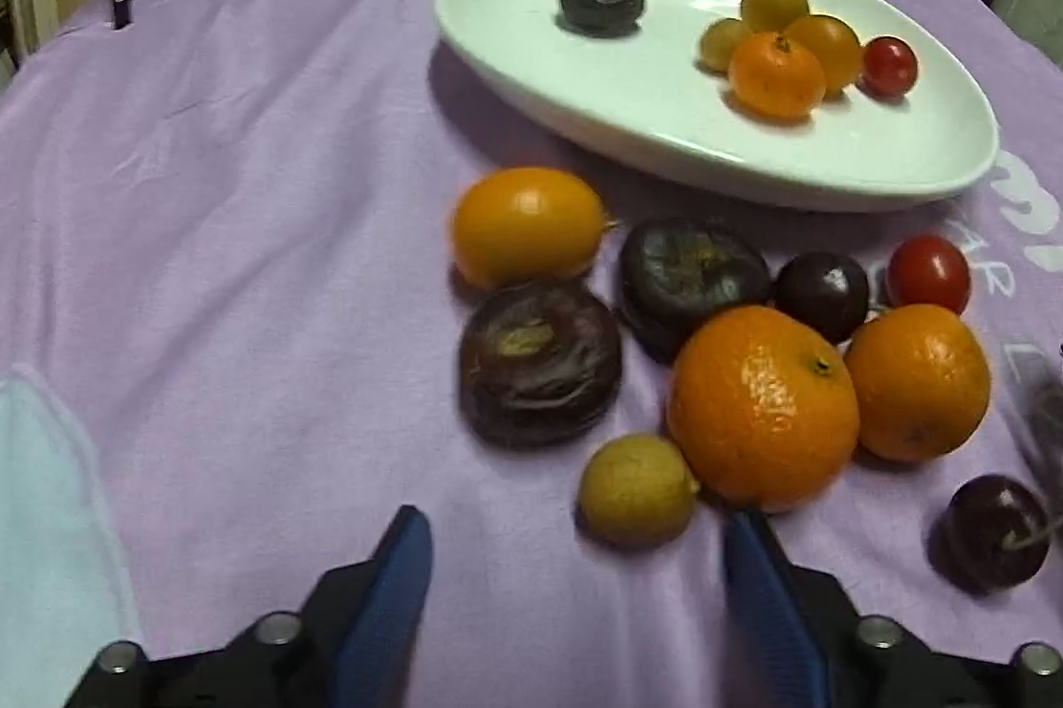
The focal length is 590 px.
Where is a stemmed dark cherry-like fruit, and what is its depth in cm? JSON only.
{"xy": [991, 529], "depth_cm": 10.8}
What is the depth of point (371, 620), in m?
0.082
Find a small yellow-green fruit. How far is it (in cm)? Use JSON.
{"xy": [637, 490], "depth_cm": 11.2}
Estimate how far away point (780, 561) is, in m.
0.094
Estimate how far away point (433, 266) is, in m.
0.161
